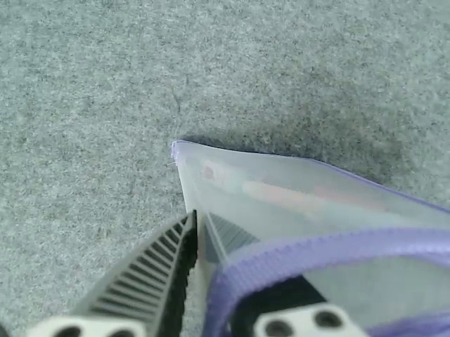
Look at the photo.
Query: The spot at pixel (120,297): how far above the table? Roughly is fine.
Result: It's 197 millimeters up.
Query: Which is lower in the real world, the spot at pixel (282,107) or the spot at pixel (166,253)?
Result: It's the spot at pixel (282,107).
